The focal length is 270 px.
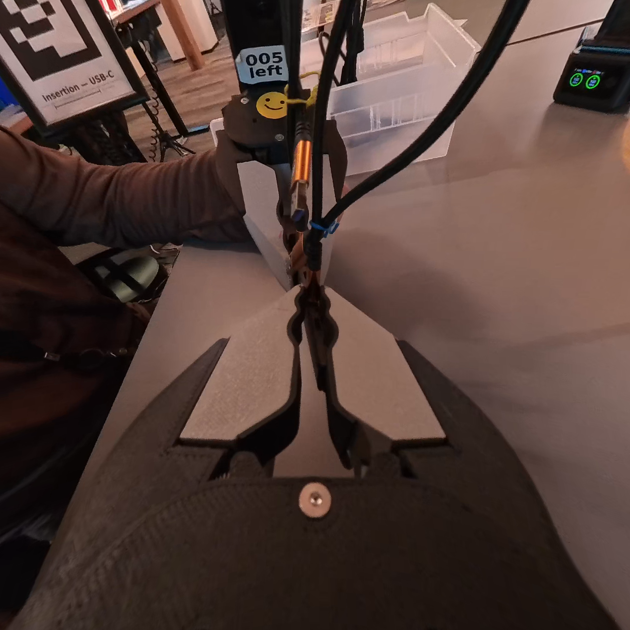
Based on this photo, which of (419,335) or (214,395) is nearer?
(214,395)

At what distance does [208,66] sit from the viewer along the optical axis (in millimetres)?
4130

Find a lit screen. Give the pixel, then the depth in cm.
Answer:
(592, 85), 31.4 cm

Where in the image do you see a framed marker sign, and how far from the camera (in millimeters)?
(57,53), 547 millimeters

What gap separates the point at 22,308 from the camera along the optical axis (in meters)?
0.305

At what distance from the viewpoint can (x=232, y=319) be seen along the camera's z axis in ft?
0.900

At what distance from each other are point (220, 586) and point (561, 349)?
24.1cm

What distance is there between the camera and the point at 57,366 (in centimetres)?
33.1

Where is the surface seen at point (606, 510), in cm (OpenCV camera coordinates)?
(15.4, 10.3, 14.4)

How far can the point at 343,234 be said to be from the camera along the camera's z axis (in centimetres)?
30.6

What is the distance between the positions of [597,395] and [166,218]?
1.427 ft

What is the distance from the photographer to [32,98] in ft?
1.855

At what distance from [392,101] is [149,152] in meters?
2.962

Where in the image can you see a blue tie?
(325,230)

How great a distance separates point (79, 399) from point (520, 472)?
438mm

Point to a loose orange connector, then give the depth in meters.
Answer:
[300, 165], 0.116 meters

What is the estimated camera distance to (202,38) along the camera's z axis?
4473 millimetres

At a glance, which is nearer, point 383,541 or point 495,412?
point 383,541

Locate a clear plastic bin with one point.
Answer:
[393, 95]

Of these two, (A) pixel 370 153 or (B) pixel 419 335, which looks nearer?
(B) pixel 419 335

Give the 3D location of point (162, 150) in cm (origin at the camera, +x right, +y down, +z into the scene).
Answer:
(-109.7, -118.8, 193.8)

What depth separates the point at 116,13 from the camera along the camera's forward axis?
166.1 centimetres
